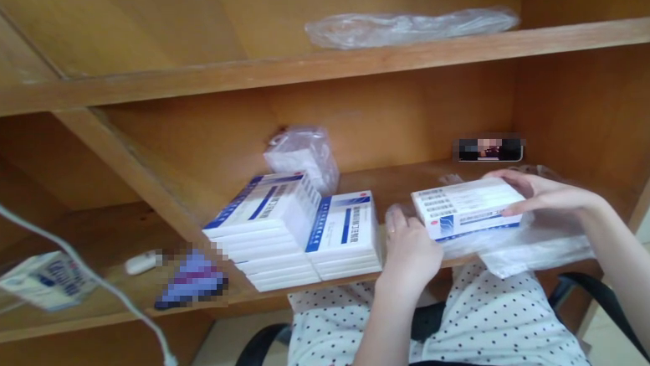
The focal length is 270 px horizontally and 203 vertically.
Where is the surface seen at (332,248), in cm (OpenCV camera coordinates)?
(1.2, 10.3, 35.3)

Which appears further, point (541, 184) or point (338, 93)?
point (338, 93)

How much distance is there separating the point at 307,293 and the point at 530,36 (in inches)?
23.72

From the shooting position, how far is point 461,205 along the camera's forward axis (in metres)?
0.335

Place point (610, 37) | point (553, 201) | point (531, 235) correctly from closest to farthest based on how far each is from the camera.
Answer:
point (610, 37) < point (553, 201) < point (531, 235)

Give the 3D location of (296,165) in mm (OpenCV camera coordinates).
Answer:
(-46, -42, 514)

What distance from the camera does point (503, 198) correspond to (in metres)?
0.323

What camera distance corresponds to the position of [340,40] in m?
0.283

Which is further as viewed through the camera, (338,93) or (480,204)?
(338,93)

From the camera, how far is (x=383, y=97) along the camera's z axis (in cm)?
54.4

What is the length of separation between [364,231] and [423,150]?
1.195 feet

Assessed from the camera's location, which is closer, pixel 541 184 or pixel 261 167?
pixel 541 184

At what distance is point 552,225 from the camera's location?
33.4cm

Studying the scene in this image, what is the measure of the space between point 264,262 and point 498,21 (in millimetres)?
436

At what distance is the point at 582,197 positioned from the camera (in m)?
0.263

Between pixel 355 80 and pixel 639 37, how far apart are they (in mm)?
447

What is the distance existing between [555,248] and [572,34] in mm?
329

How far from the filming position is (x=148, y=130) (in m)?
0.299

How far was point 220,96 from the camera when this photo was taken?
41.3 cm

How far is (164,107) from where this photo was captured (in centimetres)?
32.2

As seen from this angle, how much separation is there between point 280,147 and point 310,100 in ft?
0.520

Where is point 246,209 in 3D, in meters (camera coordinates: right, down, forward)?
(-0.083, 0.038, 0.361)

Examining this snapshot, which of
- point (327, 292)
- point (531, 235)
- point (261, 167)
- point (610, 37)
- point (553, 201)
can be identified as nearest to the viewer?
point (610, 37)
